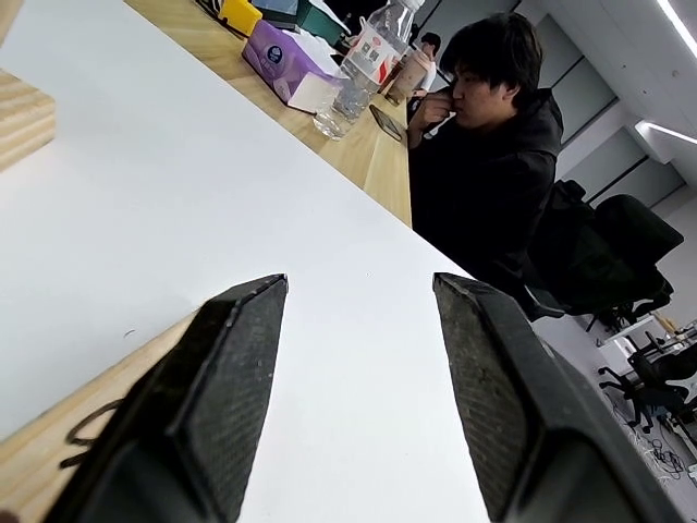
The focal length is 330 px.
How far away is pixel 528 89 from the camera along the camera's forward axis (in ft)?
2.72

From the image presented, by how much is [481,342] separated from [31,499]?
12.5cm

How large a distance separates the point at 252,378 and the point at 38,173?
0.16 m

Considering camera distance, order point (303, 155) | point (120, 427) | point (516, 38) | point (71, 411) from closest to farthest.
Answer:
point (120, 427), point (71, 411), point (303, 155), point (516, 38)

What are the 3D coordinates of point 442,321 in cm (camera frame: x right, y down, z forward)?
(2.5, 1.4, 9.4)

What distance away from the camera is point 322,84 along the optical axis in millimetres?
490

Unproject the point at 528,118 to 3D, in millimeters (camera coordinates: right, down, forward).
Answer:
(435, -389, 836)

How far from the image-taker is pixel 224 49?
453mm

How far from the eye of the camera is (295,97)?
1.556ft

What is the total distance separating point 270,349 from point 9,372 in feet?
0.29

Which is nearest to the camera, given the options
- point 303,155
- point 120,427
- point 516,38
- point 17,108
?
point 120,427

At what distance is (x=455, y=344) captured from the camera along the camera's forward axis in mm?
82

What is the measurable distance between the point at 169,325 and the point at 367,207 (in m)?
0.28

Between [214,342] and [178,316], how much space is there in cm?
10.8

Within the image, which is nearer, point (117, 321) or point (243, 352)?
point (243, 352)

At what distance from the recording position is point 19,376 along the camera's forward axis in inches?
4.07

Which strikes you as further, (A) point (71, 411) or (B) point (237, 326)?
(A) point (71, 411)

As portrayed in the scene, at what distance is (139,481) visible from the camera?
0.05m

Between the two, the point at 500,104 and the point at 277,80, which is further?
the point at 500,104

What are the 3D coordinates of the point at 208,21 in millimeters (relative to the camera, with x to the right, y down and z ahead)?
(-216, -368, 483)

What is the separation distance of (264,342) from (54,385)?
3.26 inches

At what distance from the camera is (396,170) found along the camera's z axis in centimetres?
72.0

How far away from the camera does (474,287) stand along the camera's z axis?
0.08 metres
